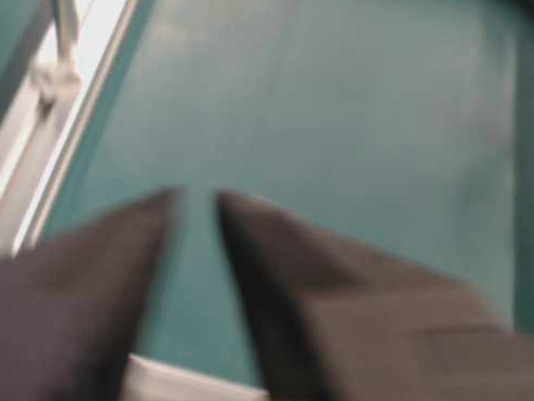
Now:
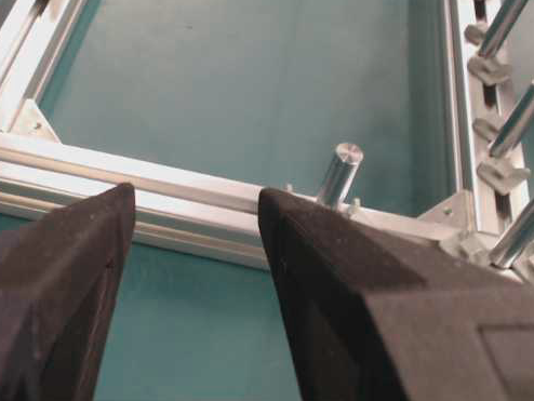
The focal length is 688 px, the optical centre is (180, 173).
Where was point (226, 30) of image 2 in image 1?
[281, 128]
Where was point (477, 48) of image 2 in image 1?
out of view
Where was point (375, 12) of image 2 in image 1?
[473, 97]
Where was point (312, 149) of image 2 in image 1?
hidden
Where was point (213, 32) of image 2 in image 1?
[264, 131]
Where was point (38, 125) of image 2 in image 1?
hidden
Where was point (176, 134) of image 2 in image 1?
[212, 294]
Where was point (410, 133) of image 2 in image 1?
[515, 292]
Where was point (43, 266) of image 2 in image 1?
on the gripper
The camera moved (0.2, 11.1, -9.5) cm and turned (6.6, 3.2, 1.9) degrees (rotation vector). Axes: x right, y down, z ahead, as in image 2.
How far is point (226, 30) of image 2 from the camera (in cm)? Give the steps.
In image 1: (281, 128)
Lens distortion: small
Corrected for the turn = (281, 128) rotated by (-6.6, -3.2, -1.9) degrees = (242, 205)
Disparity in y = 205 - 30 = 175 px
Pixels from centre = 205 - 173 = 32 px
Depth = (focal length * move down - pixels from centre * move ahead) / disparity = (688 * 11.1 - 32 * (-9.5)) / 175 = (7636.8 - (-304)) / 175 = 7940.8 / 175 = 45.4 cm
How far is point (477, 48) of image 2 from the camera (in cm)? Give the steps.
In image 1: out of view, so can't triangulate
Estimated depth: about 42.8 cm
